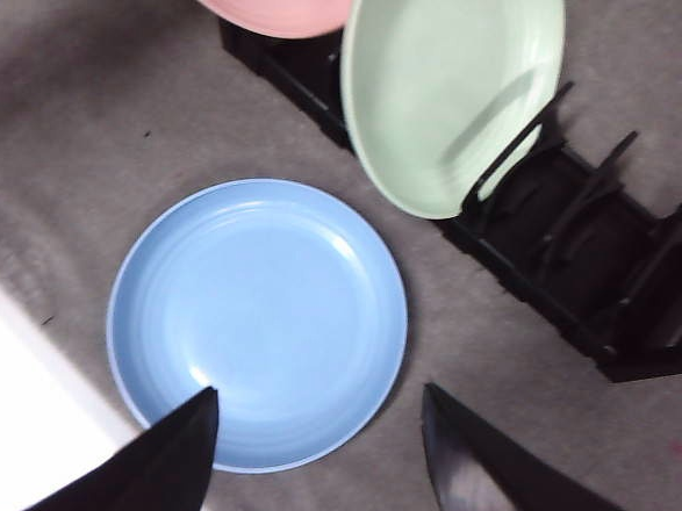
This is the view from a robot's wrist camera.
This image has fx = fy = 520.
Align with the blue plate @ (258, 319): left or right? Left
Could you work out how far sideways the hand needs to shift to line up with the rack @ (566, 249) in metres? 0.182 metres to the right
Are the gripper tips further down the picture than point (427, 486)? No
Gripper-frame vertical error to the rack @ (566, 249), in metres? 0.050 metres down
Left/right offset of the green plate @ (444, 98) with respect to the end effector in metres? 0.089 metres to the right
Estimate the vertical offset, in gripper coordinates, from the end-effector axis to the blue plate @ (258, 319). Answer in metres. 0.091 metres down
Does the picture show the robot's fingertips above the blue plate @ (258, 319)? No
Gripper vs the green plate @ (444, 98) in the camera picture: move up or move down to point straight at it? Up
